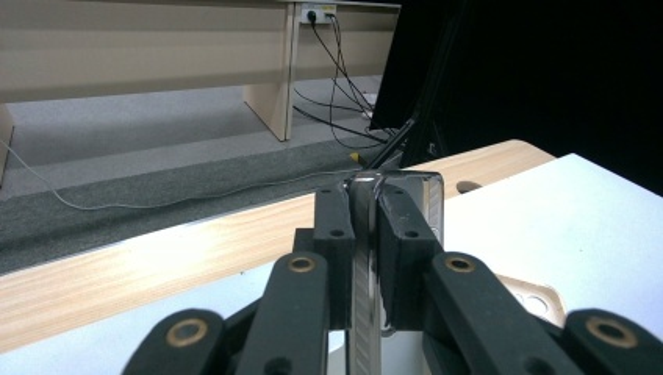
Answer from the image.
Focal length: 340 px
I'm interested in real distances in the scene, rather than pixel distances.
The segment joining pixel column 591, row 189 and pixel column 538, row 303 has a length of 0.28 meters.
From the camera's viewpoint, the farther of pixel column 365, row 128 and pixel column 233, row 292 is pixel column 365, row 128.
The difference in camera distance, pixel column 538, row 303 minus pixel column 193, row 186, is -1.13 meters.
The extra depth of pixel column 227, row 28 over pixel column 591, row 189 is 0.86 meters.
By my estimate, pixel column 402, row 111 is 1.56 meters from the camera.
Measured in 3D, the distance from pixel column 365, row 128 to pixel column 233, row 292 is 1.82 meters.
